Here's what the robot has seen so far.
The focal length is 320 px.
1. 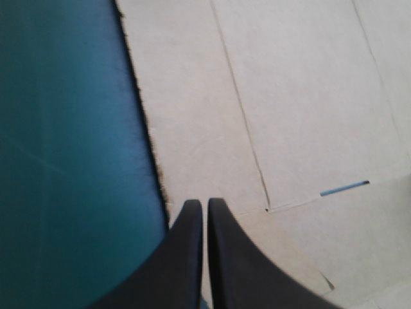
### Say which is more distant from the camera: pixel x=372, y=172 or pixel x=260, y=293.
pixel x=372, y=172

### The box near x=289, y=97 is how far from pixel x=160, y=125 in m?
approximately 0.141 m

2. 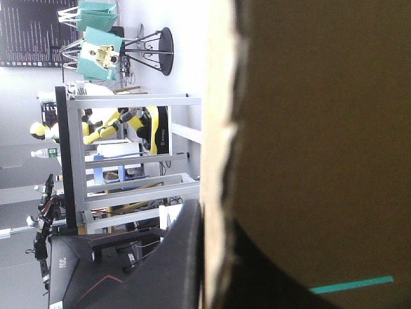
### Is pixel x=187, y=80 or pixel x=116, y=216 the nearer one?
pixel x=116, y=216

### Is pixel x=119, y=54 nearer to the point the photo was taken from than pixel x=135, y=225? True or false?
false

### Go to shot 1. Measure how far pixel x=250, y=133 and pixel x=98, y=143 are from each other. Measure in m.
approximately 0.146 m

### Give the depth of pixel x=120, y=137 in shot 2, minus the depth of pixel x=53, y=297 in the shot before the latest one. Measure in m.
4.597 m

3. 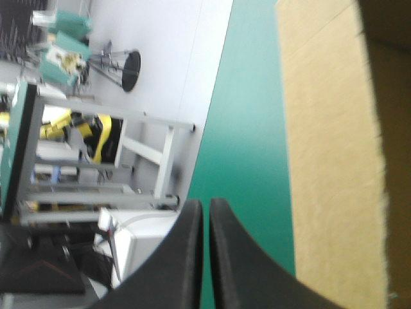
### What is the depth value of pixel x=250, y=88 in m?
approximately 0.600 m

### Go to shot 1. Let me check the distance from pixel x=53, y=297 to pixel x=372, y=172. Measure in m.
approximately 0.323 m

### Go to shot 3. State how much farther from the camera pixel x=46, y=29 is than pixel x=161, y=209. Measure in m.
approximately 0.979 m

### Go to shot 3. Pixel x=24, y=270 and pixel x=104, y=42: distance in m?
approximately 4.120 m

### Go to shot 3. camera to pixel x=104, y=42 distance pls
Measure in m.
approximately 4.812 m

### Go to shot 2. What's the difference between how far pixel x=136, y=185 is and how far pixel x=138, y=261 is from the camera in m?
approximately 1.418 m

